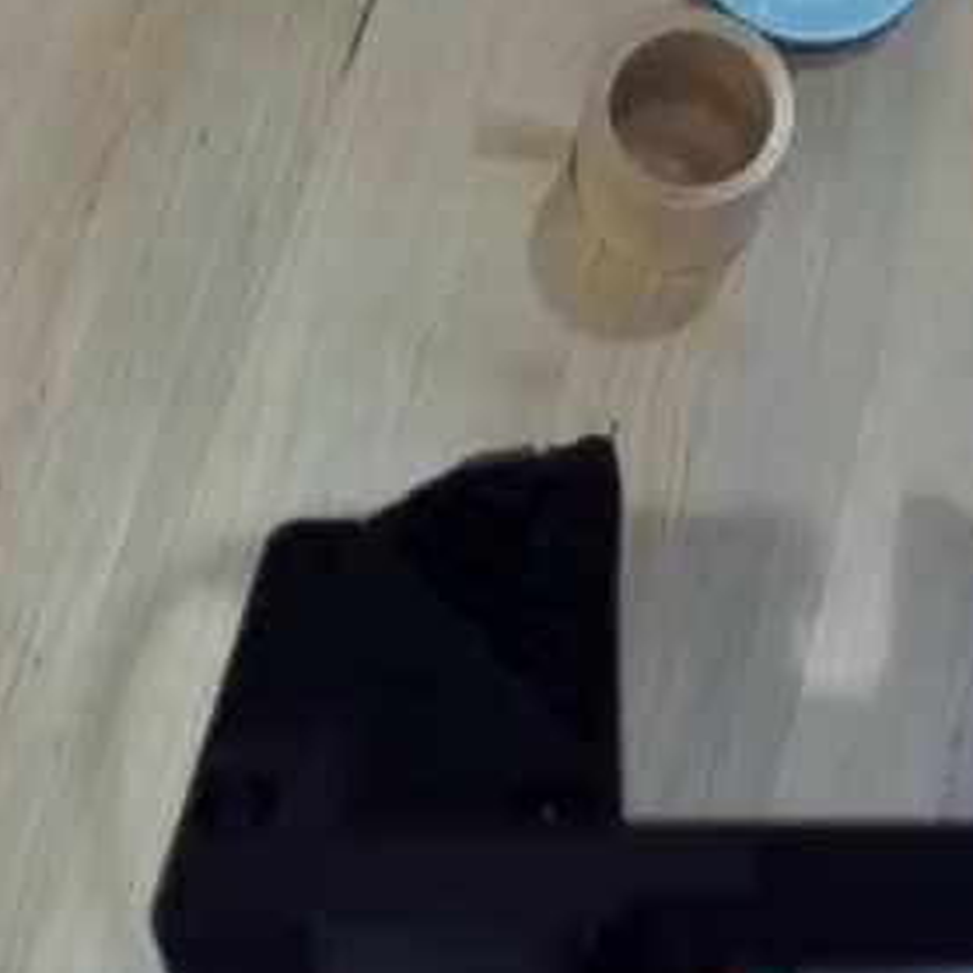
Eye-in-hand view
- width of the tan cylindrical container seen at <691, 106>? (in m)
- about 0.054 metres
- What is the distance between the camera and the tan cylindrical container seen at <691, 106>? (in m)
- about 0.376 metres
